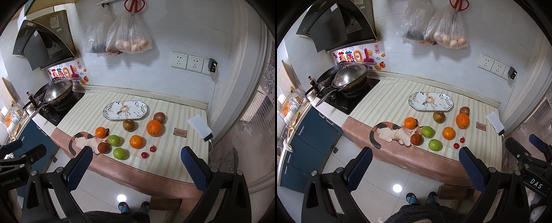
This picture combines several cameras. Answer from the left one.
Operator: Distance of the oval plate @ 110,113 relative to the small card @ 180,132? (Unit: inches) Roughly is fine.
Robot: 17 inches
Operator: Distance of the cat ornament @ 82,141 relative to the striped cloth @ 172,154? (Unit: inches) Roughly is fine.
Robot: 19 inches
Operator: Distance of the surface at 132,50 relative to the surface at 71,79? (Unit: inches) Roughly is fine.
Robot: 32 inches
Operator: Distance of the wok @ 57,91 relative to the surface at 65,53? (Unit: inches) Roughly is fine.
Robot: 12 inches
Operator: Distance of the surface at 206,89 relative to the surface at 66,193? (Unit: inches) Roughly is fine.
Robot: 28 inches
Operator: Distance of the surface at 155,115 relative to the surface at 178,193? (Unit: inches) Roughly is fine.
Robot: 16 inches
